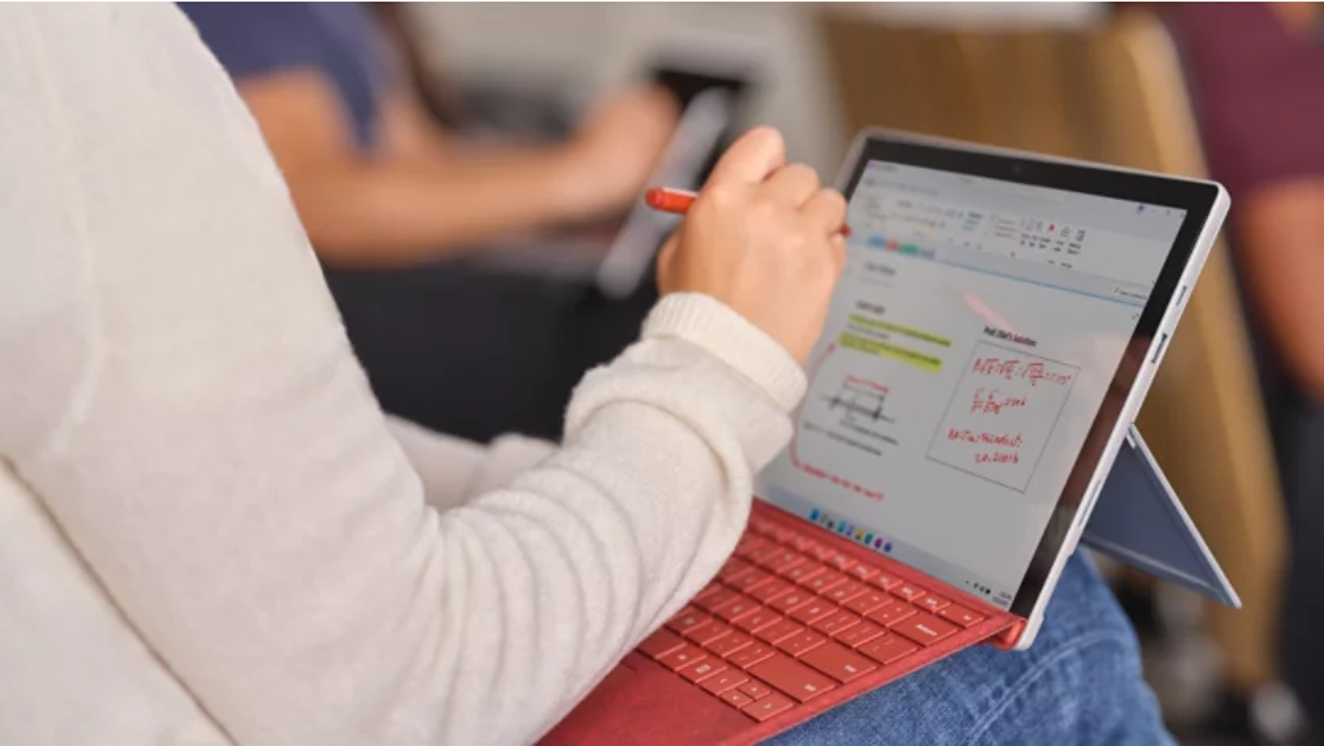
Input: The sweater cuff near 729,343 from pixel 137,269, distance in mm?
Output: 242 mm
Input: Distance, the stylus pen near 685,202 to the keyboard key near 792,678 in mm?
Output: 213 mm
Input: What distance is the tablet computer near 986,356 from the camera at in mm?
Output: 864 mm
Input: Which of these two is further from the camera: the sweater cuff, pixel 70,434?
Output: the sweater cuff
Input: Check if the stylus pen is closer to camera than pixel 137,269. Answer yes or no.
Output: no
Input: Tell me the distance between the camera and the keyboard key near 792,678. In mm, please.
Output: 779 mm
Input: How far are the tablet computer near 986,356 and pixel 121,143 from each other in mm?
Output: 395 mm
